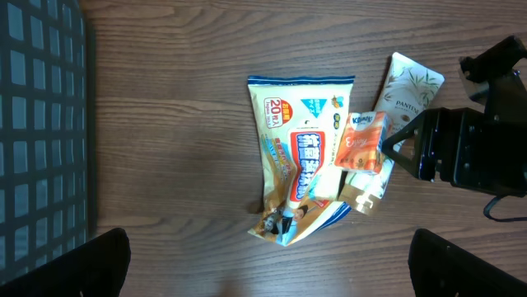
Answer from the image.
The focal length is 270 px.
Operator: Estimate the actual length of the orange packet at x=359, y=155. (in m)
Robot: Looks like 0.078 metres.
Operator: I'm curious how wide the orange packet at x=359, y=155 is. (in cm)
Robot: About 4.9 centimetres, judging by the image.
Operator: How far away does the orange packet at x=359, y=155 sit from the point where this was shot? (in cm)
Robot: That's 32.4 centimetres.
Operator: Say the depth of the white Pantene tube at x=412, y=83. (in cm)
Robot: The camera is 34.2 centimetres from the white Pantene tube at x=412, y=83.
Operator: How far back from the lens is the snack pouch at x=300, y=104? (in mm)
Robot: Roughly 328 millimetres from the viewpoint.
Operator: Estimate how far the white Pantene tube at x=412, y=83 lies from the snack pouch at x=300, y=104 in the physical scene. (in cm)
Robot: Best guess: 15.0 centimetres.
